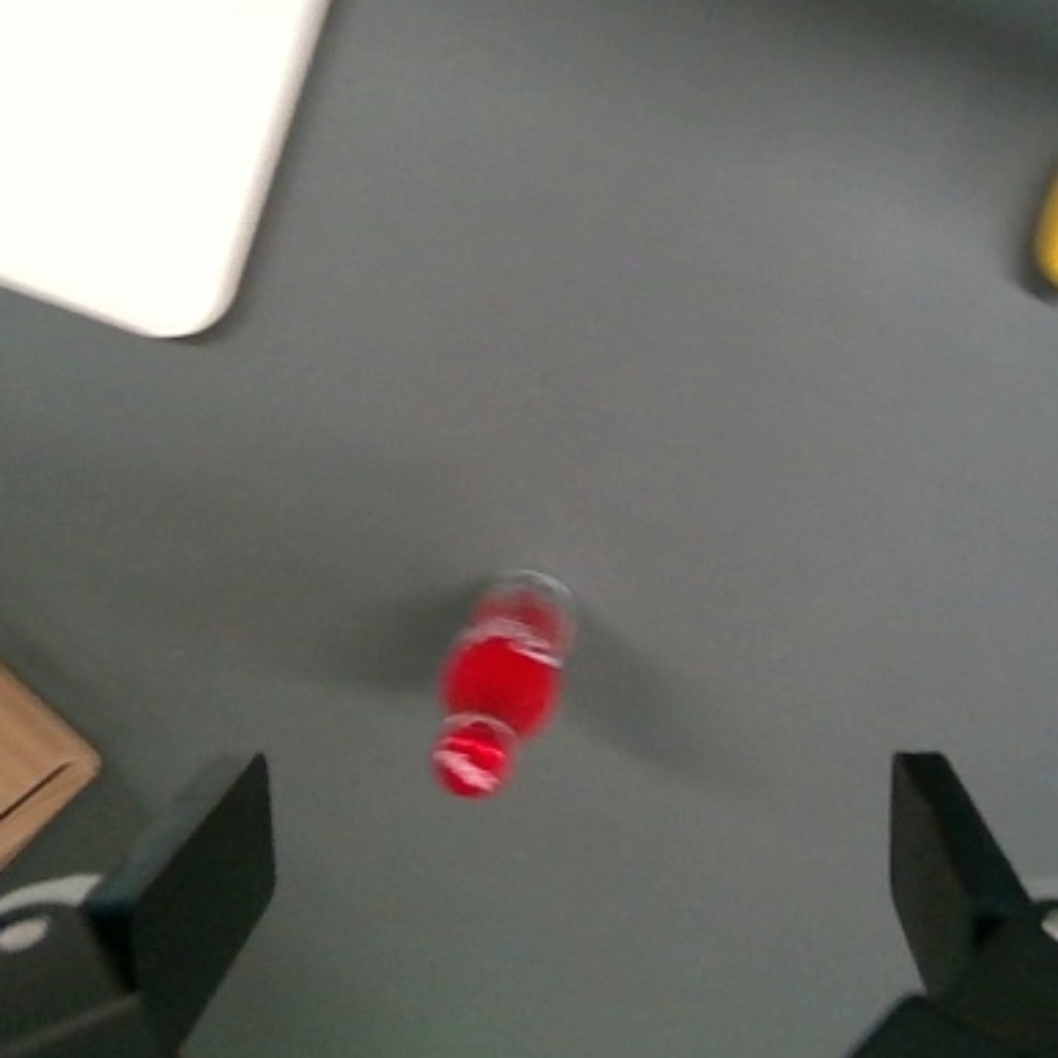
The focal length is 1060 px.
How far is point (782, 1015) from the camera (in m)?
0.641
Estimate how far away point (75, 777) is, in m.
0.590
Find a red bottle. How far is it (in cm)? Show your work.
Location: (502, 670)
Edge pixels: (444, 670), (555, 700)
Apparent size = sqrt((555 - 444)^2 + (700 - 670)^2) = 115 px
Physical size ≈ 5.3 cm
Depth = focal length * physical size / apparent size = 1060 * 5.3 / 115 = 48.9 cm
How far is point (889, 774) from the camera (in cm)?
61.9
